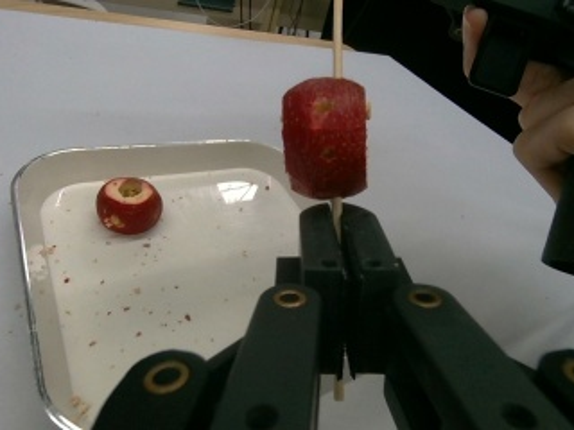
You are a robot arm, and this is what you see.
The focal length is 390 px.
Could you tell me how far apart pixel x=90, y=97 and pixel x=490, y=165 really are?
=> Approx. 361 millimeters
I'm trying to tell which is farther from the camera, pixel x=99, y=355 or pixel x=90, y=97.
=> Pixel x=90, y=97
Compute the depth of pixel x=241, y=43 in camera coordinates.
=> Approx. 447 millimeters
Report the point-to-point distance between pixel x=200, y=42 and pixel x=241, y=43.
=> Approx. 52 millimeters
